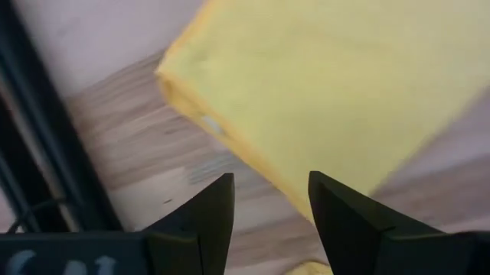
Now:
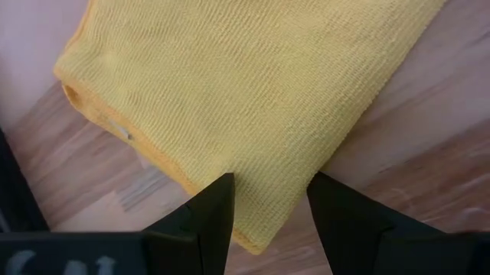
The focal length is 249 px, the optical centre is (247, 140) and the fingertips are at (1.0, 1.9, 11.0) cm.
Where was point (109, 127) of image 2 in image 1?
[200, 121]
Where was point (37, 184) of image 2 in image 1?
[97, 150]
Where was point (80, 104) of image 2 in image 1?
[174, 96]
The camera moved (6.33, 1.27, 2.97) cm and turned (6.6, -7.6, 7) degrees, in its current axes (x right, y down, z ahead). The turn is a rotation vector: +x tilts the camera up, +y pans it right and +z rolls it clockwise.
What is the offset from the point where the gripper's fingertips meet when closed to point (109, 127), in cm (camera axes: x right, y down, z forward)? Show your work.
Same point in image 1: (200, 121)
Lens distortion: small
With the camera's turn undone = (200, 121) rotated by (-6.6, 7.6, -7) degrees = (233, 154)
Parallax in x = 233 − 109 = 124 px
Pixels from centre = 233 − 247 = -14 px
Depth = (focal length × move right − pixels from centre × move ahead) / parallax = (249 × 6.33 − (-14) × 2.97) / 124 = (1576.17 − (-41.58)) / 124 = 1617.75 / 124 = 13.0 cm
Right of the camera = (x − centre x) × depth / focal length = (109 − 247) × 13.0 / 249 = -7.2 cm
Down from the camera = (y − centre y) × depth / focal length = (127 − 140) × 13.0 / 249 = -0.7 cm
From the fingertips = (right, down, depth) − fingertips = (-7.2, -0.7, 13.0) − (1.0, 1.9, 11.0) = (-8.2, -2.6, 2.0) cm
If I closed now, would that point be between the fingertips? no
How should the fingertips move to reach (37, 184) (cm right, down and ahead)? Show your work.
Same point in image 1: (97, 150)
Lens distortion: small
With the camera's turn undone = (97, 150) rotated by (-6.6, 7.6, -7) degrees = (141, 193)
Parallax in x = 141 − 37 = 104 px
Pixels from centre = 141 − 247 = -106 px
Depth = (focal length × move right − pixels from centre × move ahead) / parallax = (249 × 6.33 − (-106) × 2.97) / 104 = (1576.17 − (-314.82)) / 104 = 1890.99 / 104 = 18.2 cm
Right of the camera ≈ -15.6 cm
Down from the camera ≈ 3.3 cm
From the fingertips = (right, down, depth) − fingertips = (-15.6, 3.3, 18.2) − (1.0, 1.9, 11.0) = (-16.6, 1.4, 7.2) cm
If I closed now, would that point be between the fingertips? no
